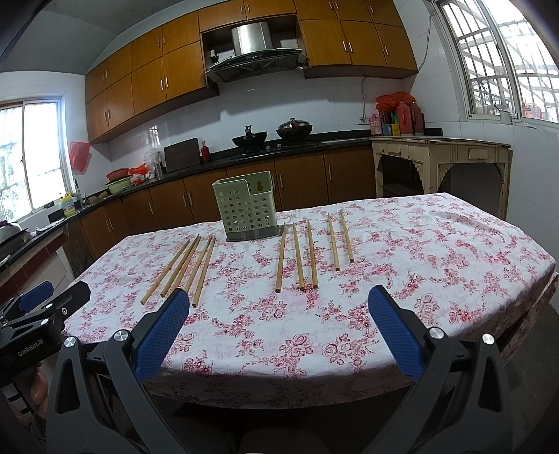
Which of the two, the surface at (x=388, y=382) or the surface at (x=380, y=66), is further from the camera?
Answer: the surface at (x=380, y=66)
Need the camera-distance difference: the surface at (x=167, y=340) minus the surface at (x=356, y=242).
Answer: -33.7 centimeters
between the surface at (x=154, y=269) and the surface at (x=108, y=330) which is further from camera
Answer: the surface at (x=154, y=269)
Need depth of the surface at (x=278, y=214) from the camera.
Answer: 65.1 centimeters
